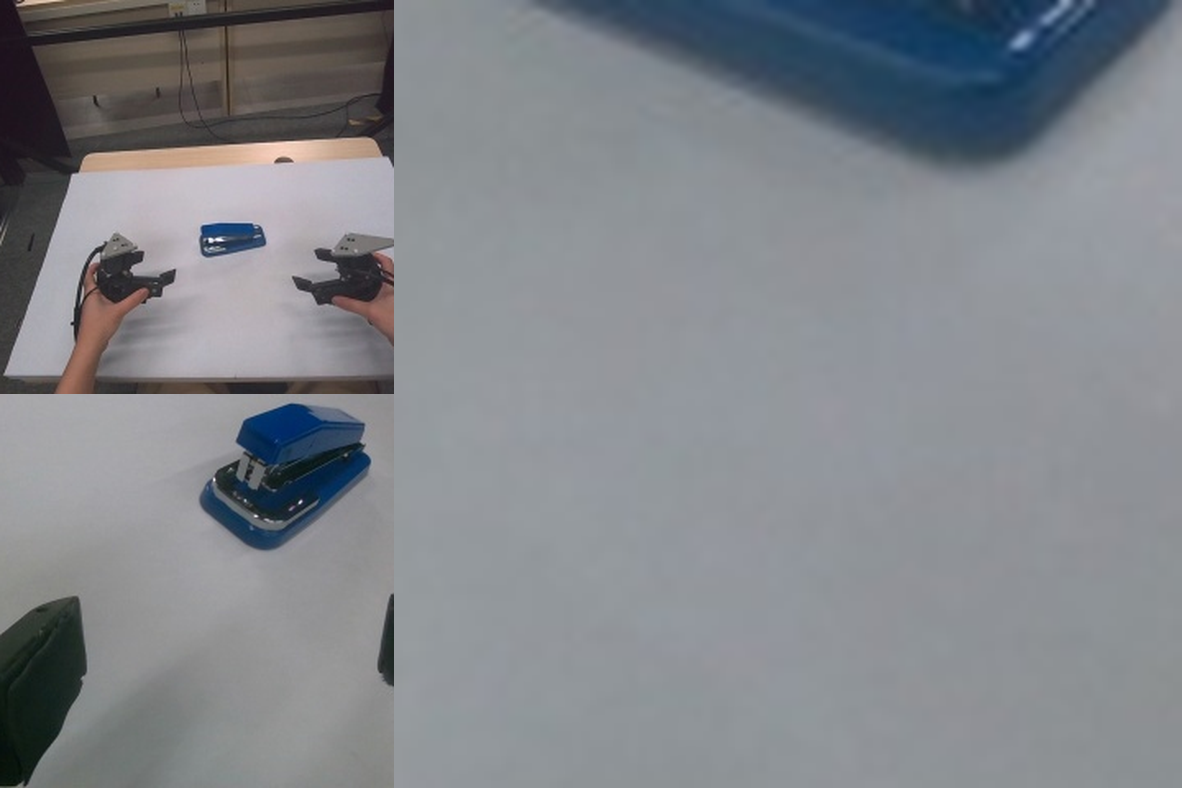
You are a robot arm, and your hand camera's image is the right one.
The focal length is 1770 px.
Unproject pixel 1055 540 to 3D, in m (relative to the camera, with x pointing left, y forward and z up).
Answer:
(-0.026, 0.173, -0.014)

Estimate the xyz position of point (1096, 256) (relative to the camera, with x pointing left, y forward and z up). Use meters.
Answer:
(-0.033, 0.198, 0.015)

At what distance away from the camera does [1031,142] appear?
8.30 inches

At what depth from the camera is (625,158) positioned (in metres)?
0.210

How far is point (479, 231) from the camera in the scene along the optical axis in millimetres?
202

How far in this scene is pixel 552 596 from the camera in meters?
0.168

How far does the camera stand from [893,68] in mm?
206

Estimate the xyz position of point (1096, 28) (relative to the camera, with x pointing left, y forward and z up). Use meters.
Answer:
(-0.036, 0.212, 0.042)

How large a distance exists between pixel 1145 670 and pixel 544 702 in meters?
0.055

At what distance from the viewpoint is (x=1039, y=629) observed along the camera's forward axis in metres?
0.166

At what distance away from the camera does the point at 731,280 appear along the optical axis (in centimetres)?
19.6

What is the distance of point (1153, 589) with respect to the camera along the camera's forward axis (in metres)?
0.169

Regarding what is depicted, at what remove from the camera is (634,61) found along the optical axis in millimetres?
222
